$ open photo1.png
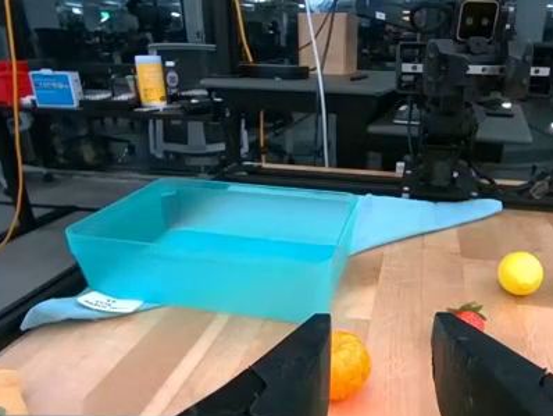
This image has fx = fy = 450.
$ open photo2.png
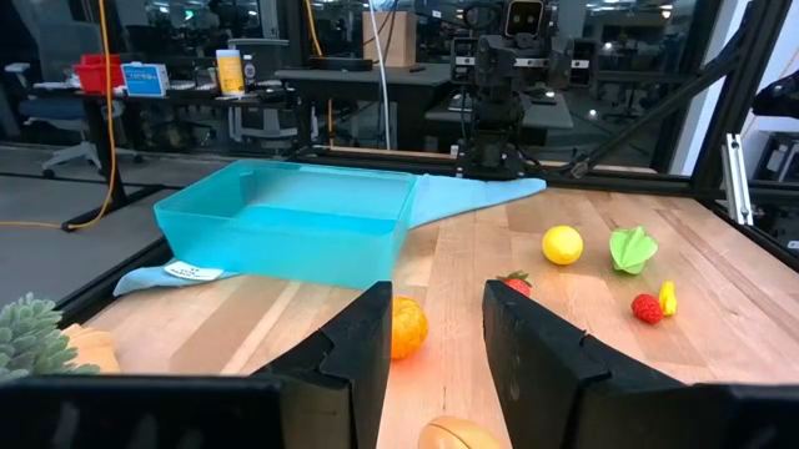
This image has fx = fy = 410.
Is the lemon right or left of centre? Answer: Right.
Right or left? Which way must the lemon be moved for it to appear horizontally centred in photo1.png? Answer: Left.
